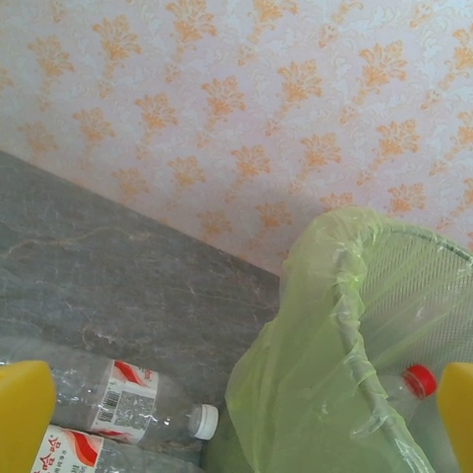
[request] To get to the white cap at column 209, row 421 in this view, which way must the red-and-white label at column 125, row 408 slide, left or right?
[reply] Right
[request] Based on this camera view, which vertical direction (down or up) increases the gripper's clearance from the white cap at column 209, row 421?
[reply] Up
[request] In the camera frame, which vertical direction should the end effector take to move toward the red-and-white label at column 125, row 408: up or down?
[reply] Down
